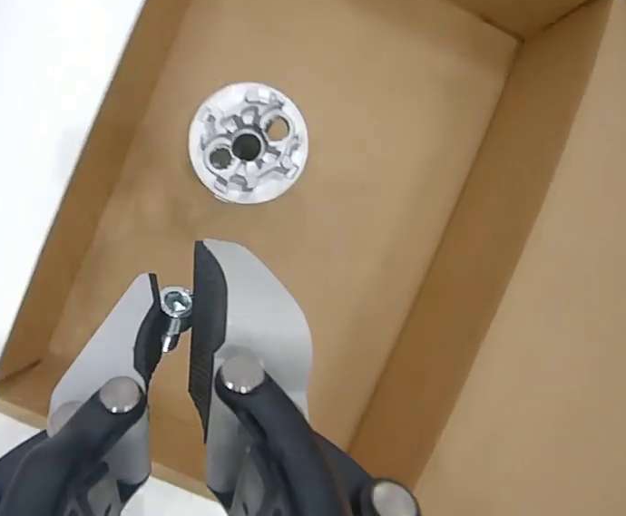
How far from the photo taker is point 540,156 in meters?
0.25

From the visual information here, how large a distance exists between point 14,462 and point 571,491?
0.824 feet

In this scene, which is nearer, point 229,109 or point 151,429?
point 229,109

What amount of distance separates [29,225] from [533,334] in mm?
277

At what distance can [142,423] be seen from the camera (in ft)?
0.26

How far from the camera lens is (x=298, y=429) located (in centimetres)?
7.9

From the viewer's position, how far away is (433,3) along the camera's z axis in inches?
11.44

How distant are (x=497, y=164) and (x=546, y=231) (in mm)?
59

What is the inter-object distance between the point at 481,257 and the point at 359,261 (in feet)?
0.21

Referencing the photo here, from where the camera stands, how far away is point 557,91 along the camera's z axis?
0.862ft

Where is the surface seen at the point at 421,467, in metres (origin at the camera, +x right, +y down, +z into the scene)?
(0.051, 0.104, 0.233)

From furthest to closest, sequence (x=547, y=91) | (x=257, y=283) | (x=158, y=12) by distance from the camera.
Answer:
(x=547, y=91) → (x=158, y=12) → (x=257, y=283)

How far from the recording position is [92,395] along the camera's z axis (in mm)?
77

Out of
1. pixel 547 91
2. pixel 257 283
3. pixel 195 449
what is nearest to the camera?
pixel 257 283

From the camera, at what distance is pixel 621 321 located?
0.793 ft

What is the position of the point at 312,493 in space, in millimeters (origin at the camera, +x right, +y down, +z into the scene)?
(0, 37, 69)

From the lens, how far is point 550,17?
0.28m

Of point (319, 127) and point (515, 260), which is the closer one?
point (515, 260)

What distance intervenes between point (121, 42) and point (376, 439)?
28.0cm

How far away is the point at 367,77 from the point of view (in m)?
0.28

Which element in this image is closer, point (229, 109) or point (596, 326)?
point (229, 109)

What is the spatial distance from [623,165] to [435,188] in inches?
3.54

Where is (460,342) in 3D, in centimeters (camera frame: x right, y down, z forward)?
(7.2, 4.4, 24.7)
